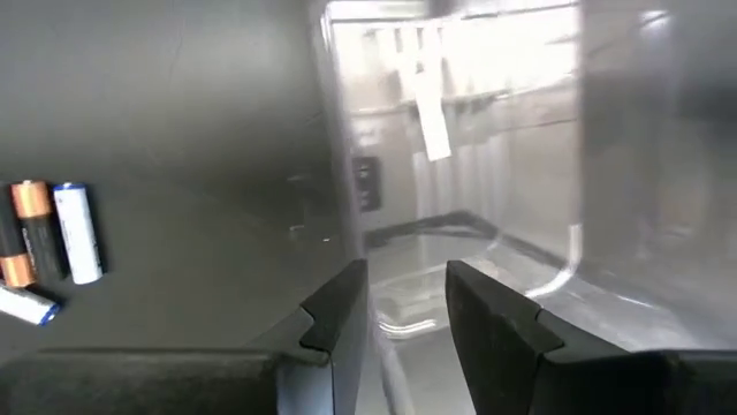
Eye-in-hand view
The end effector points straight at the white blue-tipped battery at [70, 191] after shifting 13.7 cm left and 1.0 cm up.
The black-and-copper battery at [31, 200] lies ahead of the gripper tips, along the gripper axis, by 4.4 cm.
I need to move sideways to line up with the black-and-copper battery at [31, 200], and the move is 14.7 cm left.
